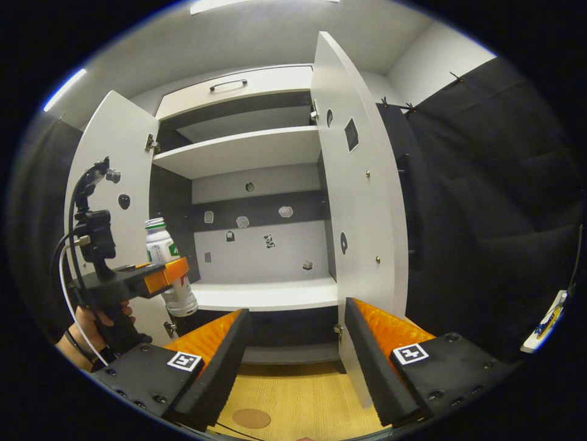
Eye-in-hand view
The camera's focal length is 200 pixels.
In the depth comparison of the cabinet at <268, 294> and point <268, 320>, the closer one is the cabinet at <268, 294>.
The picture puts point <345, 162> at a depth of 251 mm.
Along the camera's viewing axis, point <306, 339> is 495 mm out.
The picture puts point <210, 234> at a depth of 709 mm.
The distance from the camera to point <324, 221> is 673 mm.
distance from point <210, 234> to the cabinet at <268, 294> is roughly 371 mm
